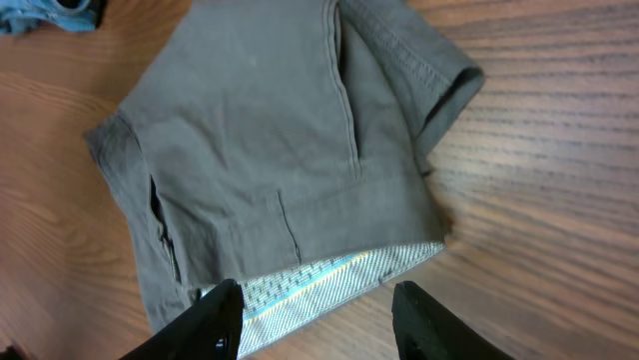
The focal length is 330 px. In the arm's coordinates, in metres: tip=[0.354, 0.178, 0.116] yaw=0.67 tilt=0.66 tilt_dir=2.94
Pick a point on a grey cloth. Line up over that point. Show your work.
Grey cloth: at (312, 139)
Going straight down, the gripper lands at: (395, 250)
Offset right in the picture ≈ -0.053 m
Offset up in the picture ≈ 0.066 m
Picture right, in the arm's axes = (cos(yaw), sin(yaw)) = (cos(0.67), sin(0.67)) = (0.784, 0.621)
Picture up, in the arm's axes = (-sin(yaw), cos(yaw)) = (-0.621, 0.784)
Move = offset right × picture right + offset up × picture up = -0.053 × (0.784, 0.621) + 0.066 × (-0.621, 0.784) = (-0.083, 0.019) m
Target = tip + move = (0.354, 0.178) + (-0.083, 0.019) = (0.271, 0.197) m
Distance to move = √((-0.083)² + 0.019²) = 0.085 m
Lined up already (within 0.02 m)? 0.085 ≥ 0.02, so no
